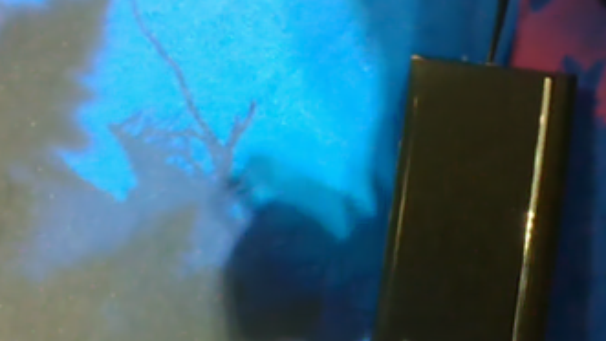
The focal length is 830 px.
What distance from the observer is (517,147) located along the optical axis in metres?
0.220

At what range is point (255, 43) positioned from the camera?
0.805 ft

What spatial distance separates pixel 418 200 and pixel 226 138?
0.207 ft

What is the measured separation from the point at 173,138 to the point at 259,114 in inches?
1.06

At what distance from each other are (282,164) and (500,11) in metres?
0.075

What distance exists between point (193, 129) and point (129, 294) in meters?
0.055

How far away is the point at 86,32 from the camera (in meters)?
0.250

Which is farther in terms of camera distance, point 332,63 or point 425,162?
point 332,63

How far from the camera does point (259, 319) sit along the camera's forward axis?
0.252 meters

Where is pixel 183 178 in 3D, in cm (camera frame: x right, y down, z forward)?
(-3.6, 0.3, 25.0)

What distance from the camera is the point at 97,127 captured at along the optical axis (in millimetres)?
252

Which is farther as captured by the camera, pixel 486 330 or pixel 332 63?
pixel 332 63

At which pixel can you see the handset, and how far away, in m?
(467, 257), 0.218 m

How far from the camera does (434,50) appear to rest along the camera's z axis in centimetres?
24.0

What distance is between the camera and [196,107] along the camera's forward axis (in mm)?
248

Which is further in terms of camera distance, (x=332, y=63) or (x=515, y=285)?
(x=332, y=63)

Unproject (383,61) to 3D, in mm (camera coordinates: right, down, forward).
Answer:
(23, -31, 242)

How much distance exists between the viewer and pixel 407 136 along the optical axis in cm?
22.3
